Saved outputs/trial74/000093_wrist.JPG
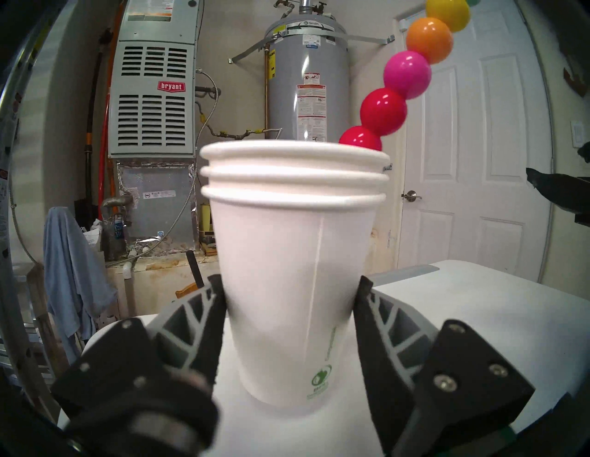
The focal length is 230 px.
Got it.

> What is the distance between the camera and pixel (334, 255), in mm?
Pixel (334, 255) sits about 72 mm away.
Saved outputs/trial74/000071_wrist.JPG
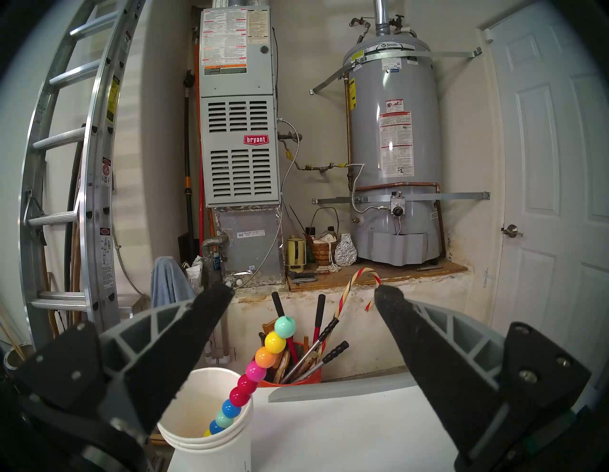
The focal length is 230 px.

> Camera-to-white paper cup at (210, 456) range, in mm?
The white paper cup at (210, 456) sits about 151 mm away.
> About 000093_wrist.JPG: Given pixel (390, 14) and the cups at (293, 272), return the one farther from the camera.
My answer is pixel (390, 14).
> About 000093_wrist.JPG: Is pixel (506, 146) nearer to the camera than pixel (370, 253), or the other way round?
Pretty sure it's pixel (506, 146).
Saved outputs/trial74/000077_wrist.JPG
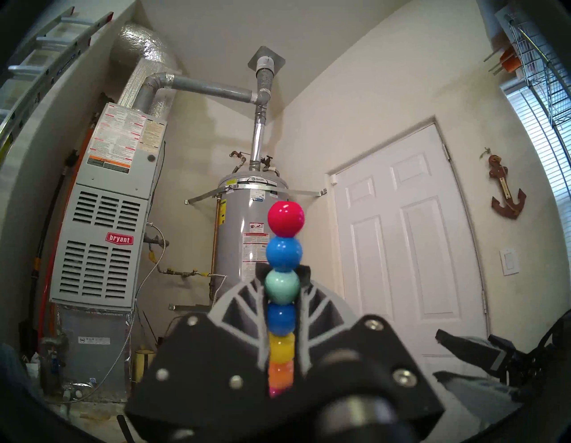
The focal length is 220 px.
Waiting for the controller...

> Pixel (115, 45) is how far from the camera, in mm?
1292 mm, roughly.
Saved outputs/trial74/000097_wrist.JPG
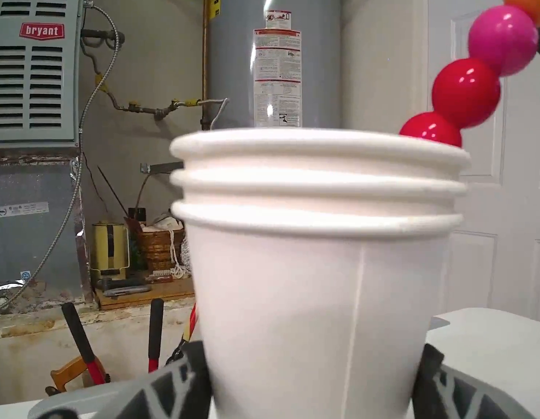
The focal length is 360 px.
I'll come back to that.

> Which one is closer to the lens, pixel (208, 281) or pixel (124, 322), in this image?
Looks like pixel (208, 281).
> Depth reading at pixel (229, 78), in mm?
1482 mm or so.
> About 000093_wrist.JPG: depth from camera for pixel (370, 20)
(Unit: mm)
1371 mm, roughly.
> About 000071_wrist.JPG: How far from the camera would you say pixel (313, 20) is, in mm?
Roughly 1688 mm.
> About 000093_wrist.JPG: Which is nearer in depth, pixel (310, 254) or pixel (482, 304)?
Pixel (310, 254), it seems.
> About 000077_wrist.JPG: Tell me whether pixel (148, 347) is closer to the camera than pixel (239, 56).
yes
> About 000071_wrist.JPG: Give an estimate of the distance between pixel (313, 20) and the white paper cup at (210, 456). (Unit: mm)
Looks like 2526 mm.
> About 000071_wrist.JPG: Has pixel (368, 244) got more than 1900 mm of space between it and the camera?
no
